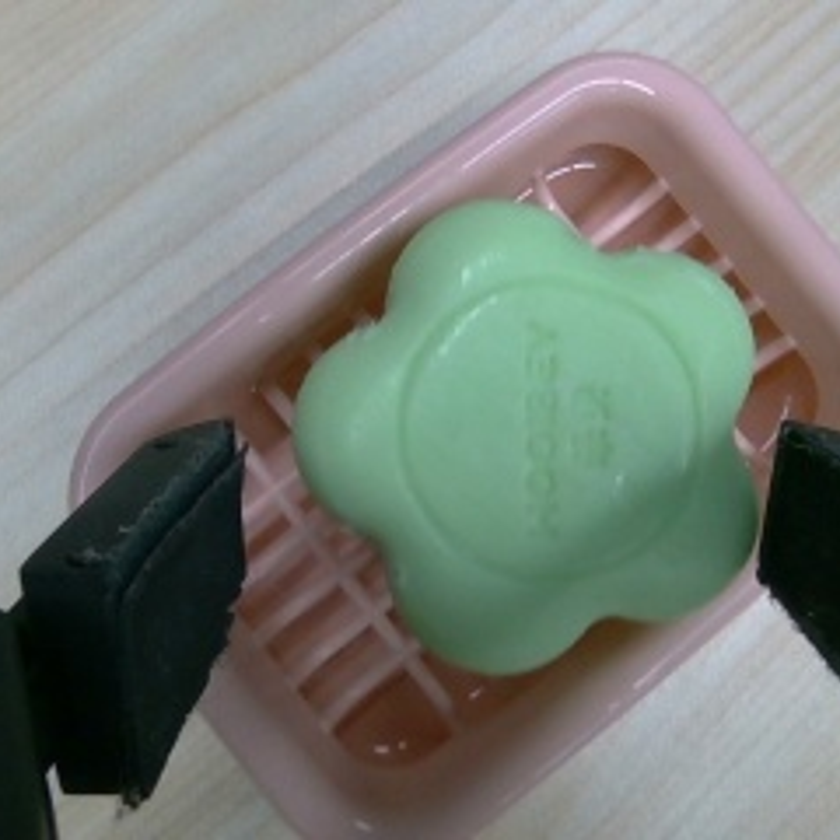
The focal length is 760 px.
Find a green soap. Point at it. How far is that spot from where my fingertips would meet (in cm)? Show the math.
Where the fingertips would meet: pixel (506, 463), depth ~ 11.2 cm
Green soap: pixel (516, 414), depth ~ 9.7 cm
Ahead = object depth - fingertip depth = 9.7 - 11.2 = -1.5 cm
Right of the fingertips ~ 0.0 cm
Down from the fingertips ~ -0.7 cm
Distance = sqrt(ahead**2 + right**2 + down**2) = sqrt((-1.5)**2 + 0.0**2 + (-0.7)**2) = 1.7 cm
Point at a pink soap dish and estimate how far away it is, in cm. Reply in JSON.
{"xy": [390, 743], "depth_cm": 13.1}
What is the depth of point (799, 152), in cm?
15.9
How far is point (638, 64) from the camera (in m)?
0.126
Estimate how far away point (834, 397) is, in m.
0.127
